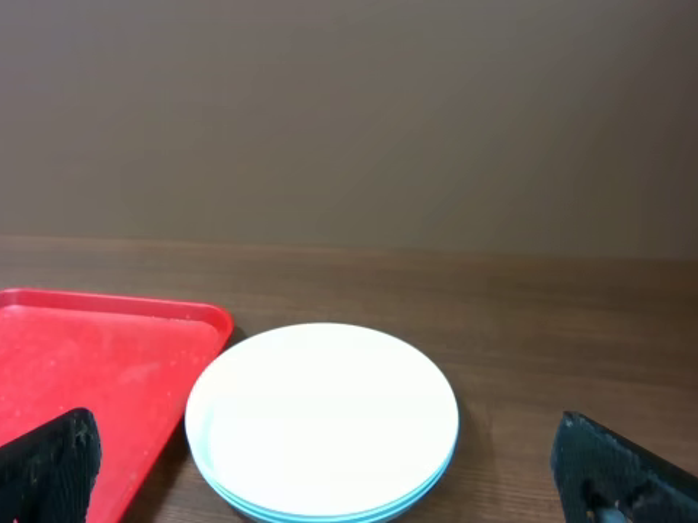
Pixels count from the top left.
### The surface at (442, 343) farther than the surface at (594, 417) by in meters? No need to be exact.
0.08 metres

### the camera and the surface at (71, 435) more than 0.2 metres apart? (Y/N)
N

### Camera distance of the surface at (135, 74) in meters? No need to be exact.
0.56 metres

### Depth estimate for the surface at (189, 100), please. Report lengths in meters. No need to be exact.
0.57 metres

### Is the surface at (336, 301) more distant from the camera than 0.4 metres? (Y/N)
Y

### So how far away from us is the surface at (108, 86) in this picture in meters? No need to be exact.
0.57 metres

